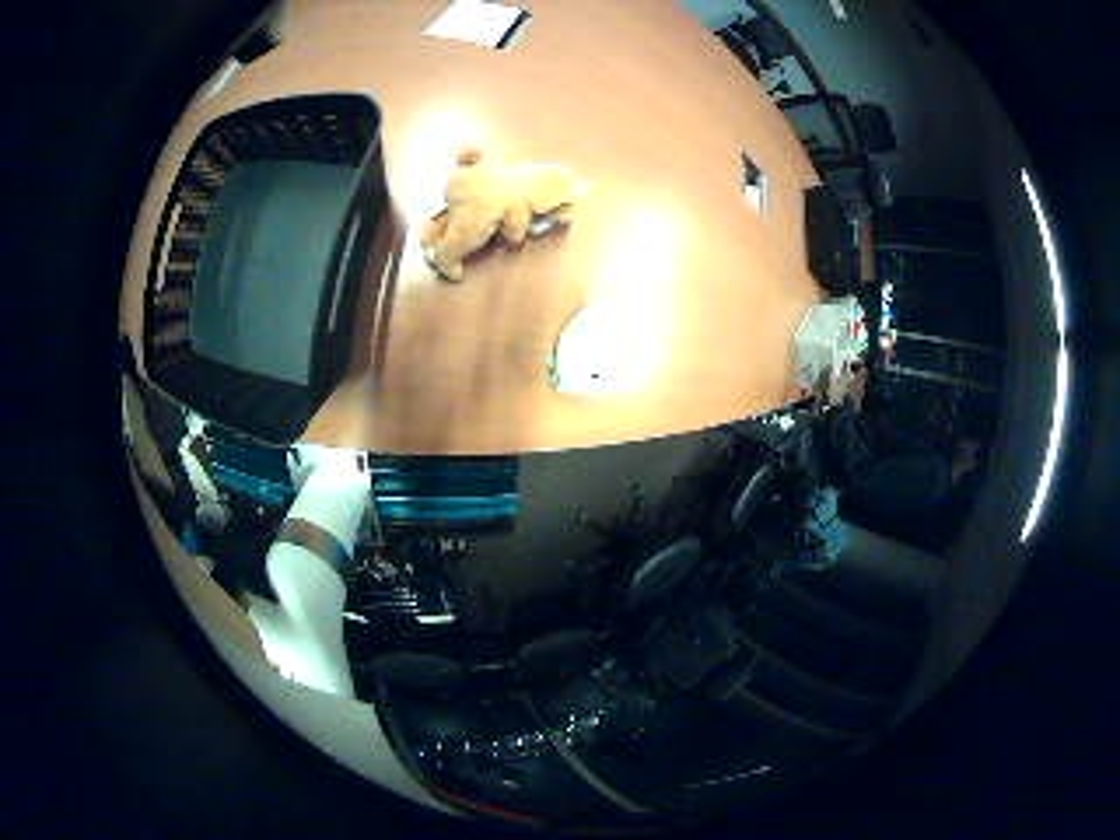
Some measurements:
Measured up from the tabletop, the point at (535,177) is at 8.2 centimetres.
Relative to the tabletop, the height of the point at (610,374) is 10.1 centimetres.
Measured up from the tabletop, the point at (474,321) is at 0.0 centimetres.
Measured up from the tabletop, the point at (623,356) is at 10.6 centimetres.
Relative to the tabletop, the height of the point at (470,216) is 7.8 centimetres.
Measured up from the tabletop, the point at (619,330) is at 10.1 centimetres.
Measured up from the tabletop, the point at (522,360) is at 0.0 centimetres.
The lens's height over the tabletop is 34.7 centimetres.
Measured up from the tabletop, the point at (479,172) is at 8.6 centimetres.
